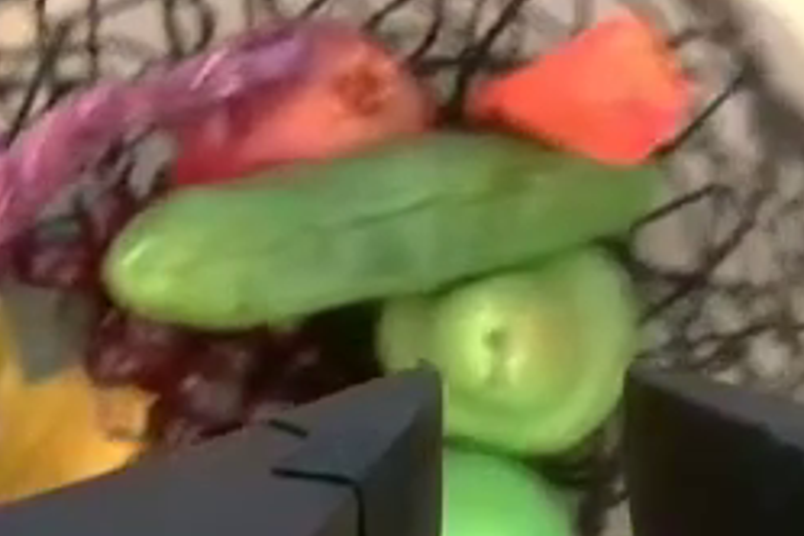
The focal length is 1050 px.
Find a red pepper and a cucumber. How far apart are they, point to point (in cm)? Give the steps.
Red pepper: pixel (586, 88), depth: about 25.9 cm
Cucumber: pixel (356, 227), depth: about 26.1 cm
Gap across the image: about 6.6 cm
Depth gap = 26.1 - 25.9 = 0.2 cm
Total distance = sqrt(gap across the image^2 + depth gap^2) = sqrt(6.6^2 + 0.2^2) = 6.6 cm
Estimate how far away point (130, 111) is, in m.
0.270
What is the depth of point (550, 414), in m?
0.289
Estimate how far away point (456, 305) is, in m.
0.277
